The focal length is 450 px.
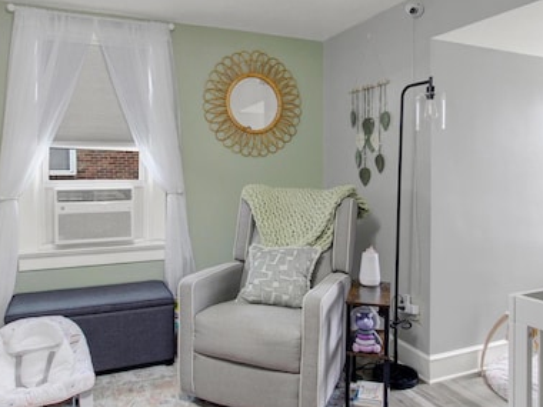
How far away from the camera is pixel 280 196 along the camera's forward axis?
10.1 feet

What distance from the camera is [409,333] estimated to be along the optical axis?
9.62ft

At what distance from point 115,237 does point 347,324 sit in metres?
1.78

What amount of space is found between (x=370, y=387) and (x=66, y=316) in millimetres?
1771

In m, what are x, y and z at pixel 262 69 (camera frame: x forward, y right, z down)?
(3.54, -0.08, -1.08)

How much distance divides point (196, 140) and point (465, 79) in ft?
6.24

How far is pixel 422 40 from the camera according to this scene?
8.88 ft

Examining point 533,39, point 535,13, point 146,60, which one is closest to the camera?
point 535,13

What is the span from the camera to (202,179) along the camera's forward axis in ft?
11.3

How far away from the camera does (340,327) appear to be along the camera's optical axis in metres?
2.58

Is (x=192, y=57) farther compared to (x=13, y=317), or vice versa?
(x=192, y=57)

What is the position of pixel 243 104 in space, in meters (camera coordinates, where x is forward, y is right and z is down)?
(3.52, -0.22, -0.79)

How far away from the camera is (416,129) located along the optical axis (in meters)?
2.78

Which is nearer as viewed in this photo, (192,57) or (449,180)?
(449,180)

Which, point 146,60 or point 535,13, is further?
point 146,60

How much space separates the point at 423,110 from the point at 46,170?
2540mm

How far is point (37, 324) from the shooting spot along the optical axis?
229 cm

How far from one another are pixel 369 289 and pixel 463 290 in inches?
28.2

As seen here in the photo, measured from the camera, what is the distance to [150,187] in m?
3.35

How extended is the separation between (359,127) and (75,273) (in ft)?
7.45

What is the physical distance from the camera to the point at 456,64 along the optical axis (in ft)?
8.83

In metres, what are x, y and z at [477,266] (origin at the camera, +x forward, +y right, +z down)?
(2.90, 1.31, 0.39)

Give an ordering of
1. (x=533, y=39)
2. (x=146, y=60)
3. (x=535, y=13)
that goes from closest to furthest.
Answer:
(x=535, y=13) < (x=533, y=39) < (x=146, y=60)
